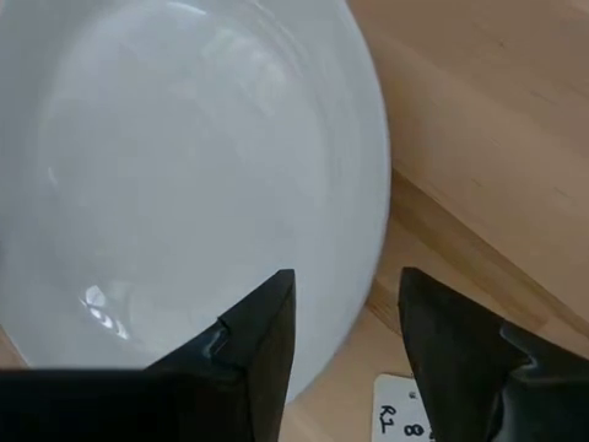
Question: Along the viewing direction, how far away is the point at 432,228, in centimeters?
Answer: 16.5 cm

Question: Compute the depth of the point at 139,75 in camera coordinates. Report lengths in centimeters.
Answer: 20.8 cm

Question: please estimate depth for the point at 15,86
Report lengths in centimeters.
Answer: 21.5 cm

